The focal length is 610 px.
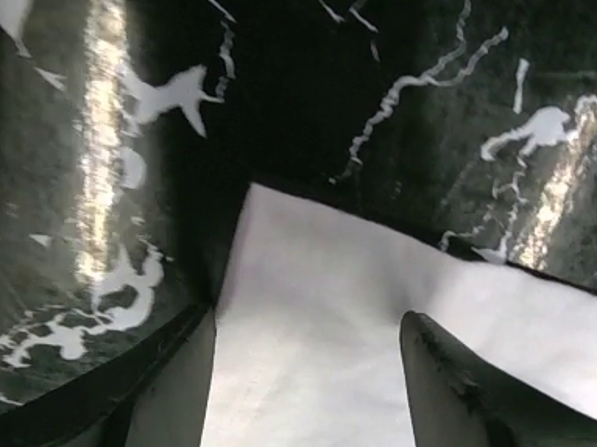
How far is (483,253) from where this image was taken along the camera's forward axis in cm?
15.1

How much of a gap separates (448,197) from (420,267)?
2.0 cm

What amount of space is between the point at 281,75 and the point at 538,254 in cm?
7.9

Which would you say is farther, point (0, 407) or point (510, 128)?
point (0, 407)

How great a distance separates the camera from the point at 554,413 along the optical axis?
83 mm

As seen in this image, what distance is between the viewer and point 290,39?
0.123 m

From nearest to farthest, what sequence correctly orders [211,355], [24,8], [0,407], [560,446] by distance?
[560,446] < [24,8] < [211,355] < [0,407]

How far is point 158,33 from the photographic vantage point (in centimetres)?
12.2

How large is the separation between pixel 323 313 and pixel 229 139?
0.172ft

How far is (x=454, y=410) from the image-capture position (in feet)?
0.318

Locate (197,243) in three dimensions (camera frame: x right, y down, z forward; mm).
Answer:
(-24, 5, 145)

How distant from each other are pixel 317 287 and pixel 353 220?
2.1 centimetres

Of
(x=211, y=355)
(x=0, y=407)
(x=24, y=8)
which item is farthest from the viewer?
(x=0, y=407)

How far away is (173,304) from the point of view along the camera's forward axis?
15.3cm

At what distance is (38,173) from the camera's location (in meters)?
0.134

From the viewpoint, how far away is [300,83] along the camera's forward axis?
0.128 meters

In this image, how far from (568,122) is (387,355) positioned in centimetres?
7.5

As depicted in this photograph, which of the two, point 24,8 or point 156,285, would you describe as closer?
point 24,8

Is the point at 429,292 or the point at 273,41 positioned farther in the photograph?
the point at 429,292

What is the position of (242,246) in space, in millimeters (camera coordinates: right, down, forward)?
(-13, 6, 146)

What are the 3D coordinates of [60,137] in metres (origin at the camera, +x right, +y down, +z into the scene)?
(-0.051, -0.018, 0.131)

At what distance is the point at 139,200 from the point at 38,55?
36 millimetres

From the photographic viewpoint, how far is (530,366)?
0.557ft
